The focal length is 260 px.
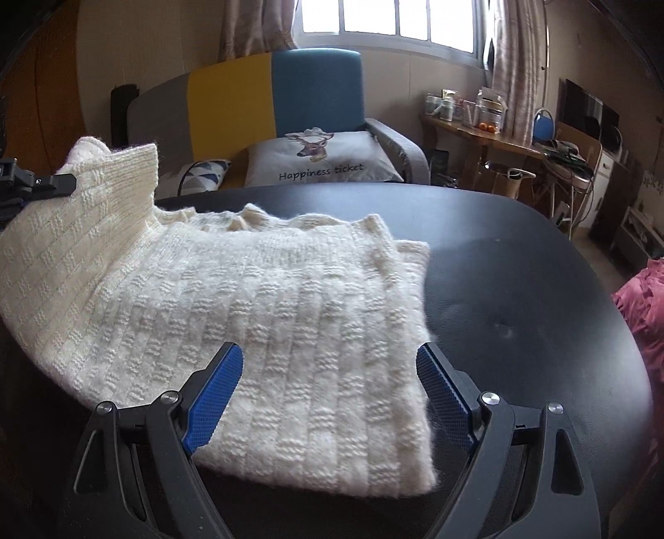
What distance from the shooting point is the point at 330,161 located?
0.796m

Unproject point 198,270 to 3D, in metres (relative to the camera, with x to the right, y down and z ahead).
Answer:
(-0.116, -0.006, 0.211)

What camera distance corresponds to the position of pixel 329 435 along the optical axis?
125 mm

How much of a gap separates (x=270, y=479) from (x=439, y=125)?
1337mm

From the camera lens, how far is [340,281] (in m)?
0.200

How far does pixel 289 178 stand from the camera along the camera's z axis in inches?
31.23

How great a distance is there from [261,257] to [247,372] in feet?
0.346

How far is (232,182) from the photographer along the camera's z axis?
916 millimetres

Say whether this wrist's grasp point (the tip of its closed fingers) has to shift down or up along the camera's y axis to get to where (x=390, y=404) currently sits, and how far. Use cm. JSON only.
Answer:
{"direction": "down", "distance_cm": 3.8}

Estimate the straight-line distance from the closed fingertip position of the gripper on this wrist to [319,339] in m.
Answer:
0.038

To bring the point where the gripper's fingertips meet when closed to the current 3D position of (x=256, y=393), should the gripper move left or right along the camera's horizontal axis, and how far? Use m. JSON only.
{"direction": "left", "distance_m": 0.045}

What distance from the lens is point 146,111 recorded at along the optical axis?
0.787 m

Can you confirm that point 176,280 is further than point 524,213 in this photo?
No

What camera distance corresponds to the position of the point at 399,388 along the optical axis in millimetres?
138

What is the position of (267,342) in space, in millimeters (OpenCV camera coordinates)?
(-40, 44, 165)

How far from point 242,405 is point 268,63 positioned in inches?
45.97

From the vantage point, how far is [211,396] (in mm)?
82

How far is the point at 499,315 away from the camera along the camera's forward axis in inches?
8.16

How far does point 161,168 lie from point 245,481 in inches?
50.29

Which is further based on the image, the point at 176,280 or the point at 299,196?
the point at 299,196

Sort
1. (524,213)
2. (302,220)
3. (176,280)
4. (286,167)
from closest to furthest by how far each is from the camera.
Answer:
(176,280) → (302,220) → (524,213) → (286,167)

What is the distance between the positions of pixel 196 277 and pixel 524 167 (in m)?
1.499

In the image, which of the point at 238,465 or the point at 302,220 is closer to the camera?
the point at 238,465

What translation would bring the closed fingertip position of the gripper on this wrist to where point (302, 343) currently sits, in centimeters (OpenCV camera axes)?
(-1.7, 0.7, 3.6)

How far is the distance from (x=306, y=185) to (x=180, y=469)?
0.435m

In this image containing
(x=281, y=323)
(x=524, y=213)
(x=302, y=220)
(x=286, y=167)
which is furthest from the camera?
(x=286, y=167)

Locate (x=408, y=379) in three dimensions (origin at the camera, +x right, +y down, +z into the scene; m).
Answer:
(0.050, 0.062, 0.140)
